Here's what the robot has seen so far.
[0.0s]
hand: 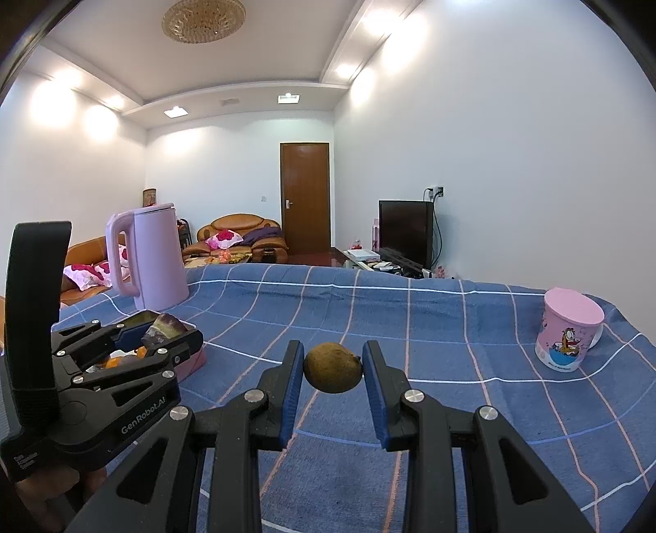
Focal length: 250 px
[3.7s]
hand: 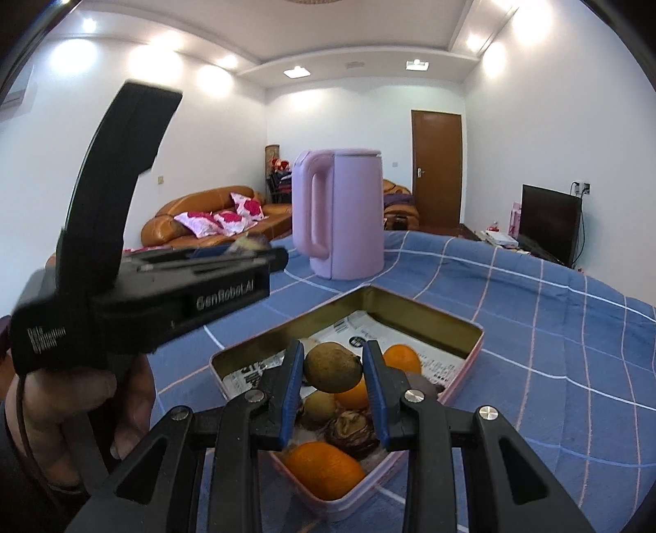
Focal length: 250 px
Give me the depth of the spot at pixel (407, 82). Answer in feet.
10.3 ft
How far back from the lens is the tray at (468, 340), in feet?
0.7 ft
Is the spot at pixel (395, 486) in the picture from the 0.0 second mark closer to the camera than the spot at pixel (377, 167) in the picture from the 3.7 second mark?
yep
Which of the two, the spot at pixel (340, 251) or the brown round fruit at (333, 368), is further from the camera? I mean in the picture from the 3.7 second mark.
the spot at pixel (340, 251)
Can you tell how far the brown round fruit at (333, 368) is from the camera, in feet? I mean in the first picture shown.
0.4 ft
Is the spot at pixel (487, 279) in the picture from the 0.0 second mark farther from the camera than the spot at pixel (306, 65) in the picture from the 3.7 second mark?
nope
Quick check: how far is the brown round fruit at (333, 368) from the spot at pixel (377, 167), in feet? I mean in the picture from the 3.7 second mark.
1.1 ft
